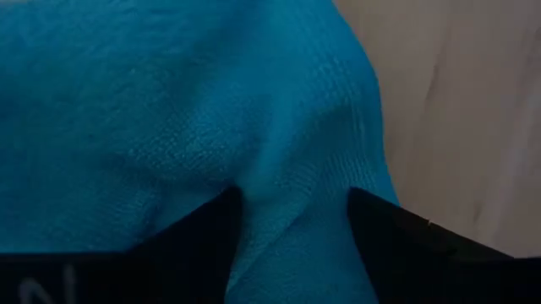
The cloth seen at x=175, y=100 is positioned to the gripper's left.
